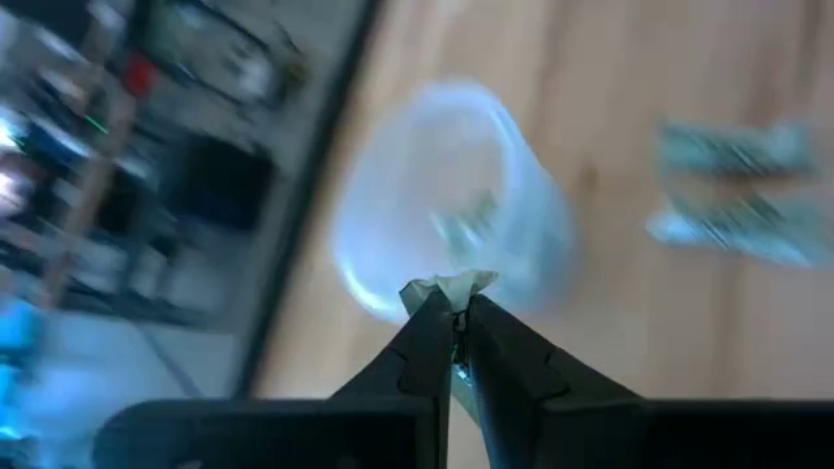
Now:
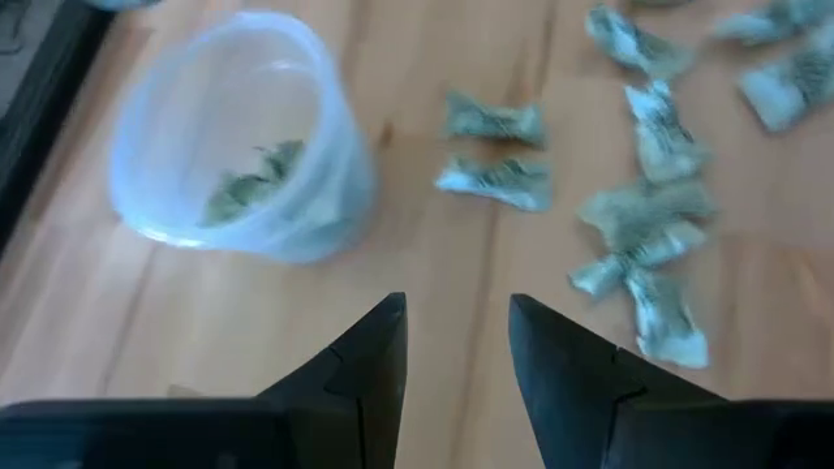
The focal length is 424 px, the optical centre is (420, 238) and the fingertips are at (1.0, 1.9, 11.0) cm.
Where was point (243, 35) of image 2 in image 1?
[434, 109]
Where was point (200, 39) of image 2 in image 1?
[402, 115]
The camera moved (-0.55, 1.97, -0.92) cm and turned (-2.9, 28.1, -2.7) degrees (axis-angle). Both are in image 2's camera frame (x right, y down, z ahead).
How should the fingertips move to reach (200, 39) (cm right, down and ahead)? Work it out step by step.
Same point in image 1: (402, 115)
Lens distortion: small, but the parallax is too slight for a reliable depth
Depth by eye ≈ 18.6 cm
Right of the camera ≈ -9.8 cm
Down from the camera ≈ -8.8 cm
Offset = (right, down, depth) - fingertips = (-9.8, -8.8, 18.6) - (1.0, 1.9, 11.0) = (-10.8, -10.7, 7.6) cm
Would the fingertips close on that exact spot? no
